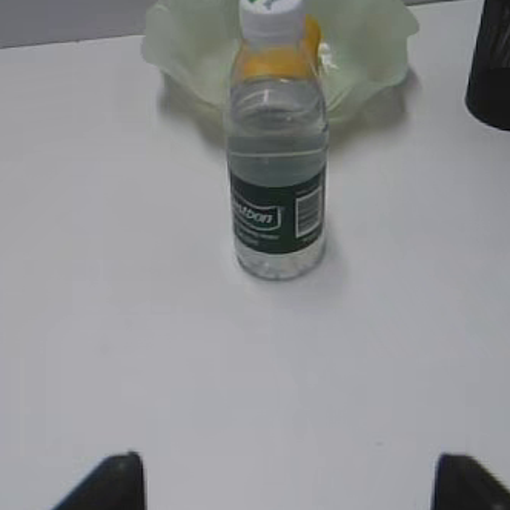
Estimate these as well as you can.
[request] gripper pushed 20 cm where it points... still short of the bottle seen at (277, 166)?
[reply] yes
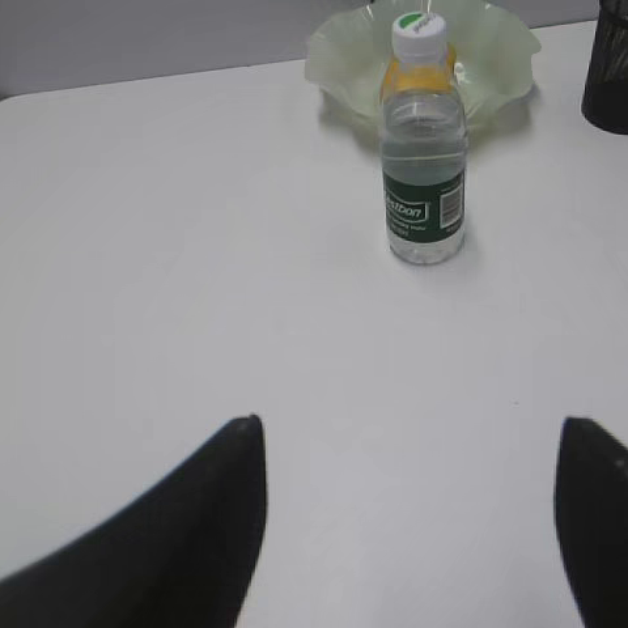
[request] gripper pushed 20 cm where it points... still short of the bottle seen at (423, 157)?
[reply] yes
